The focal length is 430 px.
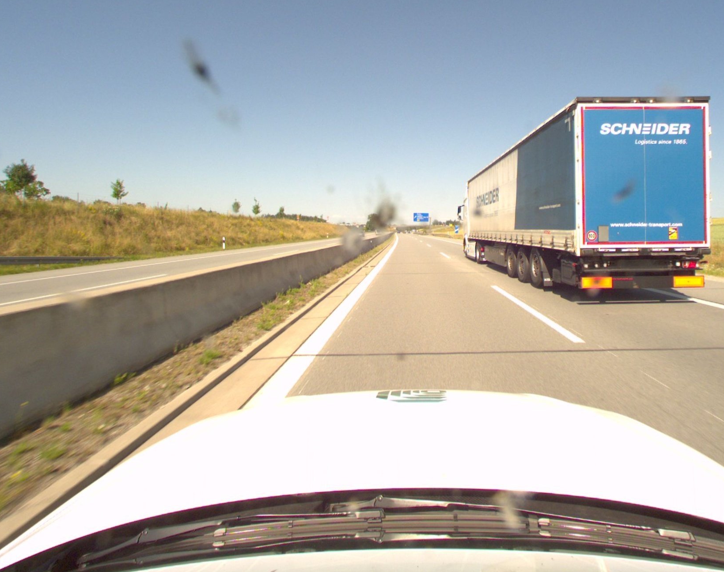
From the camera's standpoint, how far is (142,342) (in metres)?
5.18

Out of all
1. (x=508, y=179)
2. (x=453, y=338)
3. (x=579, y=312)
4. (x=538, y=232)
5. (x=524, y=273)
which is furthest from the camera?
(x=508, y=179)

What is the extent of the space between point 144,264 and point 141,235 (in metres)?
14.0

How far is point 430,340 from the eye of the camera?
6038 millimetres

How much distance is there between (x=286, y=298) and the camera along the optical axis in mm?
9643

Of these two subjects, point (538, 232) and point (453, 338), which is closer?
point (453, 338)

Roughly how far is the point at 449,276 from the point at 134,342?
10333mm

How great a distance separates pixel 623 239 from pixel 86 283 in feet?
45.4

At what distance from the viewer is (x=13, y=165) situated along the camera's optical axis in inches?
1320

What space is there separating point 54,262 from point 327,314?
658 inches

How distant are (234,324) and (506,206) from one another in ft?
30.8

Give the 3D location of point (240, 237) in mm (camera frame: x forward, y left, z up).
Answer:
(50849, 13720, 5654)

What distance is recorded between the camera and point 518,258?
12.4 m

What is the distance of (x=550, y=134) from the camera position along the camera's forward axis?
884 cm

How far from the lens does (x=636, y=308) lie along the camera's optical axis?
7.39m

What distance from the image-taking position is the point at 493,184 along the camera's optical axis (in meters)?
14.9

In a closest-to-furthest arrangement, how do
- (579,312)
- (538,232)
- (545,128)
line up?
(579,312) → (545,128) → (538,232)

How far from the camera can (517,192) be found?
465 inches

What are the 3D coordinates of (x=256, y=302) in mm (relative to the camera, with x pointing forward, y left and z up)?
(8491, 1930, -275)

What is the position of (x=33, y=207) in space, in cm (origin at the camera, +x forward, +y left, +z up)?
(2757, 1952, 481)

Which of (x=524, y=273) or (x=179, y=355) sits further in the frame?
(x=524, y=273)

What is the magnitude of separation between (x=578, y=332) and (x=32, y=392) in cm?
617
